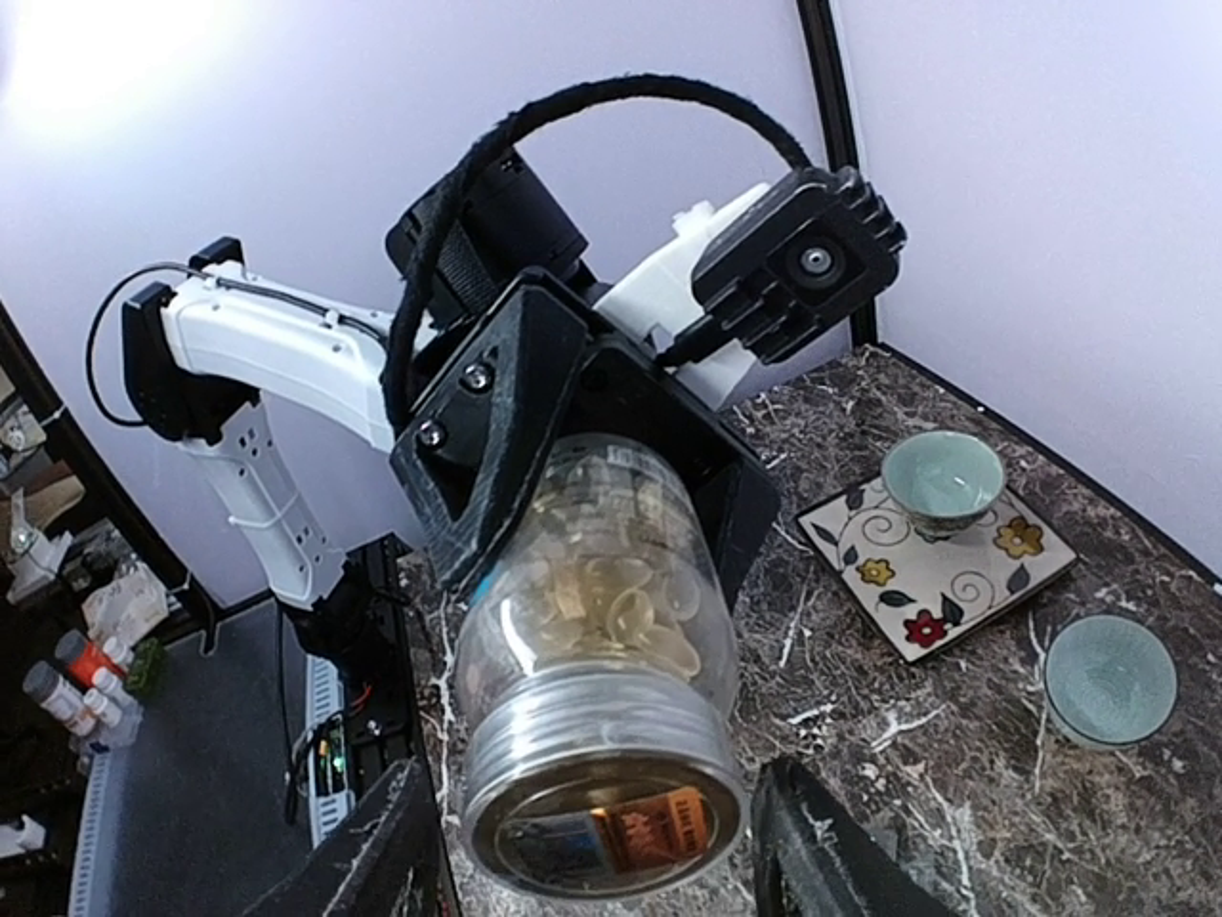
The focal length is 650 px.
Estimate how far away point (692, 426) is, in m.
0.182
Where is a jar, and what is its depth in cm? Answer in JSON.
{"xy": [596, 667], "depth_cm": 8.4}
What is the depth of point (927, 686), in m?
0.460
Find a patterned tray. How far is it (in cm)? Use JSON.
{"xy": [923, 591], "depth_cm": 52.1}
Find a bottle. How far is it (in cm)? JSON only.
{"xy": [48, 688], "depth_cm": 58.3}
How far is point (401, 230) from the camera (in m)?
0.258
